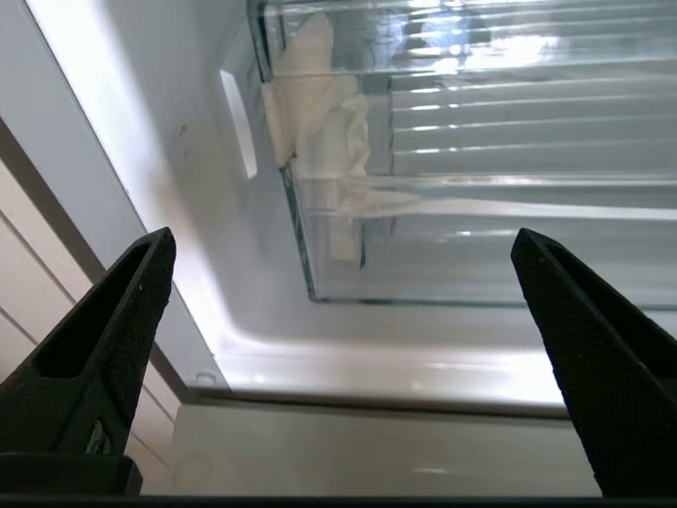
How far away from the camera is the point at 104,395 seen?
7.8 centimetres

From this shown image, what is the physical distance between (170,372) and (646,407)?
228mm

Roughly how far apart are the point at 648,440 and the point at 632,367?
1.2cm

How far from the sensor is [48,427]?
65 mm

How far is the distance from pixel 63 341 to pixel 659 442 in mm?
103

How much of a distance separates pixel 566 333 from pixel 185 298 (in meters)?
0.15

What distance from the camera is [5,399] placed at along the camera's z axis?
68mm

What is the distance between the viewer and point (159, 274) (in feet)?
0.36

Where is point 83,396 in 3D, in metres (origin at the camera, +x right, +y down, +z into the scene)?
(-0.041, 0.023, 0.071)

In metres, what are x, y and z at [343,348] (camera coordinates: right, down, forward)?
(0.002, 0.046, 0.225)

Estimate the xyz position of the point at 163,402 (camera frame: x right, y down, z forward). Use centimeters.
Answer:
(-10.2, 8.6, 25.8)

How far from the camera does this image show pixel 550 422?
0.811 feet

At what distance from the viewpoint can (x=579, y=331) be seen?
9.6 centimetres

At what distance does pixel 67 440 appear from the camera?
2.59 inches

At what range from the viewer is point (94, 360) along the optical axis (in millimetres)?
77

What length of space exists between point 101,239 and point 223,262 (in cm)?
5.1

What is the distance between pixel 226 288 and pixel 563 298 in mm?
140

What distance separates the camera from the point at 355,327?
0.755 feet
